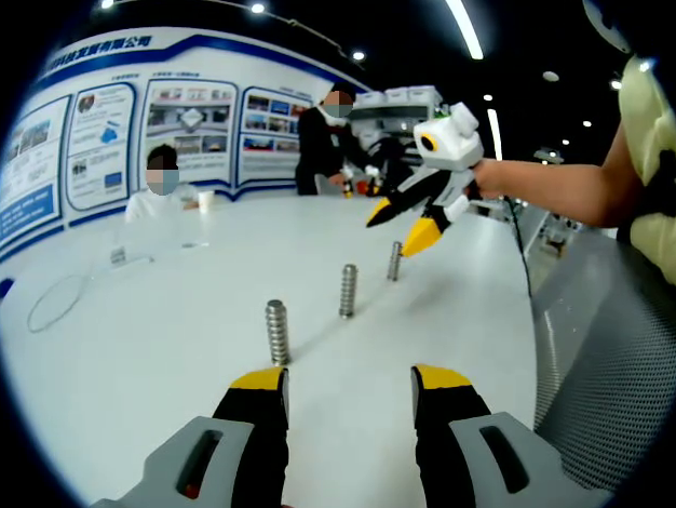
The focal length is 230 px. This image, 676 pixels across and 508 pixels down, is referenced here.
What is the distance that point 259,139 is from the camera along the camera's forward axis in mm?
2154

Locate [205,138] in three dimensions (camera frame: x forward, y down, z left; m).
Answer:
(1.700, -1.089, 1.249)

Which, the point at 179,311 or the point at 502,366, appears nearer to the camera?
the point at 502,366

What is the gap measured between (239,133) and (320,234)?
2.064 meters

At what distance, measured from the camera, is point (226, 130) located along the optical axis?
1.829m

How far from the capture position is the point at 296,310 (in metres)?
0.246

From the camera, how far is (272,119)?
7.116 ft

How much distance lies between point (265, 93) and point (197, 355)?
2.655 metres

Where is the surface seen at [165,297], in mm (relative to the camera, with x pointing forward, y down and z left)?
(235, 55, 227)

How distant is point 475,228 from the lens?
84.4 cm

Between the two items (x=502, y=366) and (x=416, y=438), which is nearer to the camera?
(x=416, y=438)

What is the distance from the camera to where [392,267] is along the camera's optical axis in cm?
32.2

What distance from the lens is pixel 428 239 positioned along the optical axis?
0.226 meters

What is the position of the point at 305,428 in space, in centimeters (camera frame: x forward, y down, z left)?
(11.6, 11.2, 2.2)

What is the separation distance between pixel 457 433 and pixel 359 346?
0.156 meters

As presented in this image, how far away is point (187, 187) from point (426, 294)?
4.589 feet

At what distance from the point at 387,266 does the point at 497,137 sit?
179.67 inches

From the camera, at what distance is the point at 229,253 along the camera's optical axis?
1.291ft

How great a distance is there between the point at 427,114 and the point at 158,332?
2942 mm

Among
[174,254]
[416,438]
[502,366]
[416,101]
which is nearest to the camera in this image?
[416,438]

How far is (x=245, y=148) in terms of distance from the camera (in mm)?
2074

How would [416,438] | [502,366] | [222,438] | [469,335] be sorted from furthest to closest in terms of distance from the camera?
[469,335]
[502,366]
[416,438]
[222,438]

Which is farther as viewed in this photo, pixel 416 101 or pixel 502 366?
pixel 416 101
